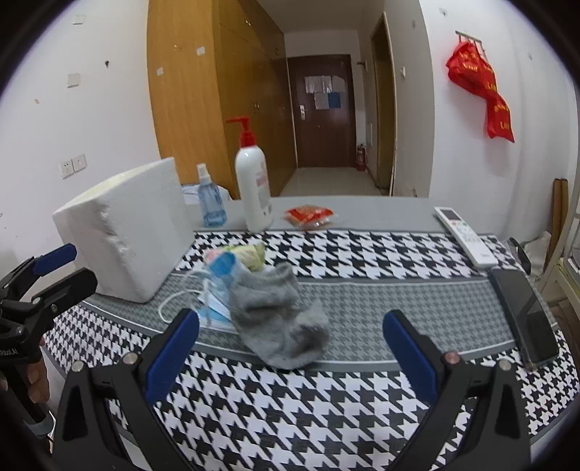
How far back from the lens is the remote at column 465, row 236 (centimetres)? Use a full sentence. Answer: Relative to the camera, the remote at column 465, row 236 sits at a depth of 27.9 cm.
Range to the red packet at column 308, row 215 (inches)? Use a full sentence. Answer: Looking through the camera, the red packet at column 308, row 215 is about 14.7 in away.
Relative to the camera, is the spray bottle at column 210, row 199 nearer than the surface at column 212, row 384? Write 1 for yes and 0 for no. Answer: 0
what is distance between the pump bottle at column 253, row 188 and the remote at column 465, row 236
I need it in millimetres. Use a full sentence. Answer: The Euclidean distance from the pump bottle at column 253, row 188 to the remote at column 465, row 236 measures 357 mm.
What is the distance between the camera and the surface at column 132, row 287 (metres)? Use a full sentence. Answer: Relative to the camera, the surface at column 132, row 287 sits at a depth of 0.236 m.
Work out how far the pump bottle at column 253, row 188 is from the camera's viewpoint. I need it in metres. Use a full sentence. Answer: The camera sees the pump bottle at column 253, row 188 at a depth of 0.341 m.
